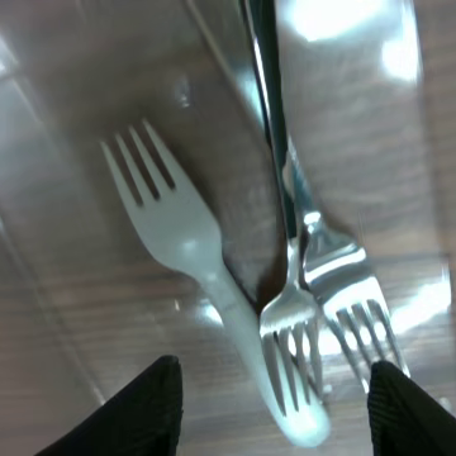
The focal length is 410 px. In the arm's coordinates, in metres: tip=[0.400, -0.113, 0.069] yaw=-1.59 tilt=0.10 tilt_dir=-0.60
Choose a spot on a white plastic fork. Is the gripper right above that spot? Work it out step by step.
White plastic fork: pixel (176, 226)
Going straight down, the gripper lands at: (265, 248)
Offset right in the image ≈ -0.034 m
Offset up in the image ≈ 0.010 m
Image right, in the arm's axes = (cos(yaw), sin(yaw)) = (cos(-1.59), sin(-1.59)) = (-0.019, -1.000)
Image up, in the arm's axes = (-sin(yaw), cos(yaw)) = (1.000, -0.019)
Move = offset right · image right + offset up · image up = -0.034 · (-0.019, -1.000) + 0.010 · (1.000, -0.019) = (0.011, 0.034) m
New position = tip + move = (0.400, -0.113) + (0.011, 0.034) = (0.411, -0.079) m
Distance to move = √(0.011² + 0.034²) = 0.036 m
Lined up (within 0.02 m)? 0.036 ≥ 0.02, so no
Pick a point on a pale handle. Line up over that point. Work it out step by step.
Pale handle: pixel (305, 423)
Going straight down, the gripper lands at: (265, 248)
Offset right in the image ≈ 0.019 m
Offset up in the image ≈ -0.091 m
Image right, in the arm's axes = (cos(yaw), sin(yaw)) = (cos(-1.59), sin(-1.59)) = (-0.019, -1.000)
Image up, in the arm's axes = (-sin(yaw), cos(yaw)) = (1.000, -0.019)
Move = offset right · image right + offset up · image up = 0.019 · (-0.019, -1.000) + (-0.091) · (1.000, -0.019) = (-0.091, -0.017) m
New position = tip + move = (0.400, -0.113) + (-0.091, -0.017) = (0.309, -0.130) m
Distance to move = √((-0.091)² + (-0.017)²) = 0.093 m
Lined up already (within 0.02 m)? 0.093 ≥ 0.02, so no
